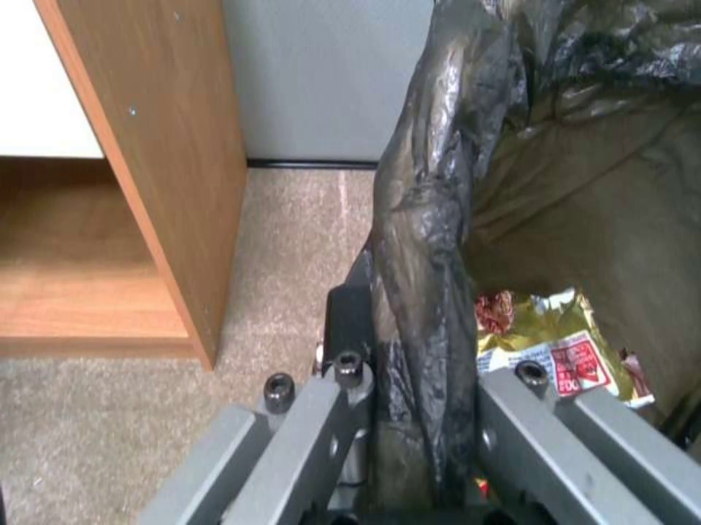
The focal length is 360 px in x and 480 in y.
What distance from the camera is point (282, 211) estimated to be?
0.674 meters

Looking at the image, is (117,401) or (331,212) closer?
(117,401)

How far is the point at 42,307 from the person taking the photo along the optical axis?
47.9cm

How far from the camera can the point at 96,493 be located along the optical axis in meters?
0.442

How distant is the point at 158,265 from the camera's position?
385 millimetres

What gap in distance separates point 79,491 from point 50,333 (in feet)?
0.514

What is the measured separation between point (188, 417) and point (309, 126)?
0.417 metres

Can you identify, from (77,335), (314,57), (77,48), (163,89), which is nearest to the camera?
(77,48)

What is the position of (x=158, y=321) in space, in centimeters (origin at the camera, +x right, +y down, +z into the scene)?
(-26.2, 6.0, 48.4)

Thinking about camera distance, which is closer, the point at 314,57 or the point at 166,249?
the point at 166,249

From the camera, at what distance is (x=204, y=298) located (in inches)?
19.21

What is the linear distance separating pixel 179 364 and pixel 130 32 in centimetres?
35.7

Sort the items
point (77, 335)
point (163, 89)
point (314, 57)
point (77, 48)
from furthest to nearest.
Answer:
1. point (314, 57)
2. point (77, 335)
3. point (163, 89)
4. point (77, 48)

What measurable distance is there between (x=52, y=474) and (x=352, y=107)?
1.933 feet

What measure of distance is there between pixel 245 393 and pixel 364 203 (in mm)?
337

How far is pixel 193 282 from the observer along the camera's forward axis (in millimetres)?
454

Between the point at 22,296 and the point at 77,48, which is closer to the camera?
the point at 77,48

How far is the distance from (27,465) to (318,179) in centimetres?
54.2

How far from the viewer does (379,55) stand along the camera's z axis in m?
0.575

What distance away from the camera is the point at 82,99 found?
0.267 m

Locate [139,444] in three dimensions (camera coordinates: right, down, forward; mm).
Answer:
(-282, 182, 472)

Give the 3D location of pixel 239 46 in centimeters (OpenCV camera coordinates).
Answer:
(-17.6, -25.5, 56.1)

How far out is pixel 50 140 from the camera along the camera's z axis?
0.964ft
